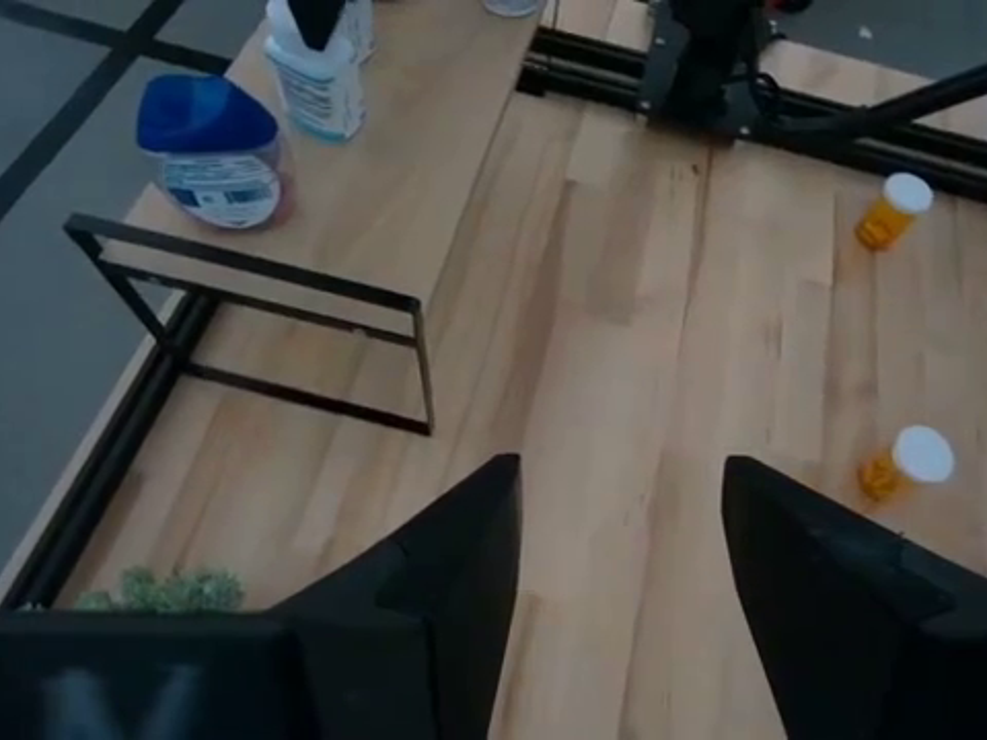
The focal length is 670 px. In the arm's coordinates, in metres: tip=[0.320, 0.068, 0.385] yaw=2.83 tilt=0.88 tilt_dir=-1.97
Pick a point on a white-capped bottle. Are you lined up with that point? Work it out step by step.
White-capped bottle: pixel (317, 72)
Going straight down, the gripper lands at: (527, 699)
Error right in the image: about -0.151 m
Error up in the image: about 0.329 m
Image right, in the arm's axes = (cos(yaw), sin(yaw)) = (cos(2.83), sin(2.83)) = (-0.952, 0.307)
Image up, in the arm's axes = (-sin(yaw), cos(yaw)) = (-0.307, -0.952)
Move = error right * image right + error up * image up = -0.151 * (-0.952, 0.307) + 0.329 * (-0.307, -0.952) = (0.043, -0.360) m
Target = tip + move = (0.320, 0.068) + (0.043, -0.360) = (0.363, -0.292) m
Length of the move = sqrt(0.043^2 + (-0.360)^2) = 0.363 m
Lined up (within 0.02 m)? 0.363 >= 0.02, so no
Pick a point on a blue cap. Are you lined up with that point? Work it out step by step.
Blue cap: pixel (200, 116)
Going straight down, the gripper lands at: (527, 699)
Error right in the image: about -0.188 m
Error up in the image: about 0.248 m
Image right, in the arm's axes = (cos(yaw), sin(yaw)) = (cos(2.83), sin(2.83)) = (-0.952, 0.307)
Image up, in the arm's axes = (-sin(yaw), cos(yaw)) = (-0.307, -0.952)
Move = error right * image right + error up * image up = -0.188 * (-0.952, 0.307) + 0.248 * (-0.307, -0.952) = (0.103, -0.294) m
Target = tip + move = (0.320, 0.068) + (0.103, -0.294) = (0.423, -0.226) m
Length of the move = sqrt(0.103^2 + (-0.294)^2) = 0.312 m
Lined up (within 0.02 m)? 0.312 >= 0.02, so no
